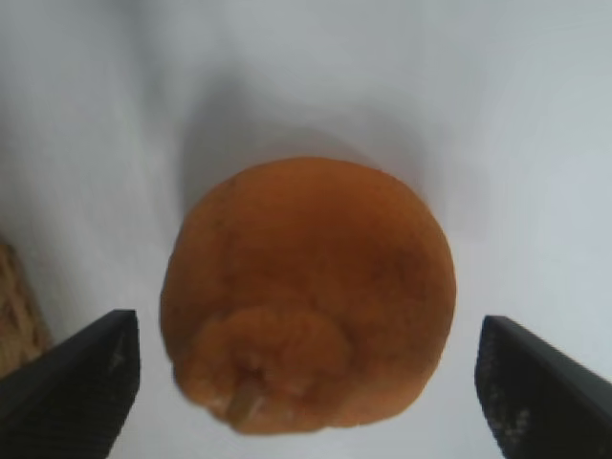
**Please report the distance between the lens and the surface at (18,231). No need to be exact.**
Around 0.18 meters.

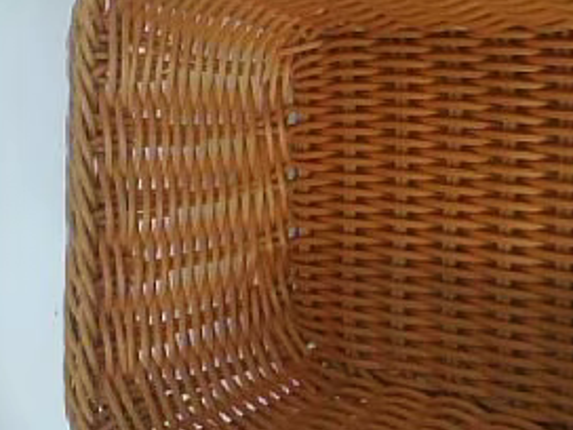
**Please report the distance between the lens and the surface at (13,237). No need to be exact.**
Around 0.54 meters.

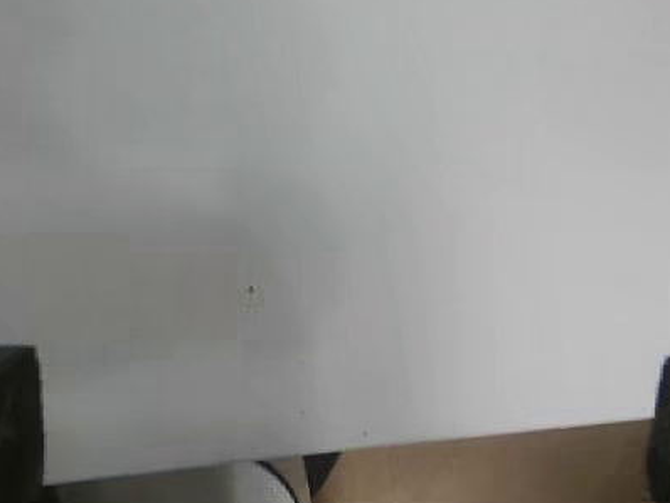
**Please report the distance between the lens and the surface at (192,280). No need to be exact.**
Around 0.27 meters.

